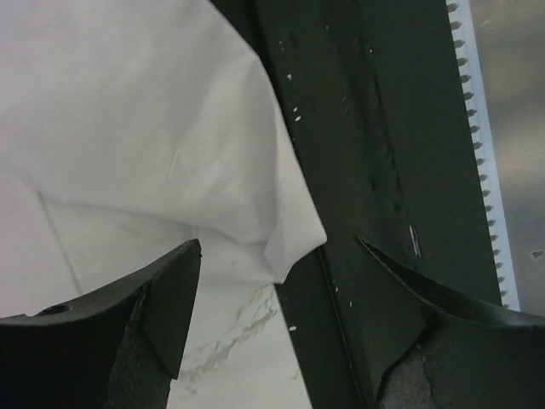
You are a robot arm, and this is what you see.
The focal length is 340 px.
sideways move needed to align with the cloth at column 145, row 134, in inches? 3.1 inches left.
Determine if the end effector, advanced 4 inches along its pointing direction, would still be short of the cloth at column 145, row 134. Yes or no? No.
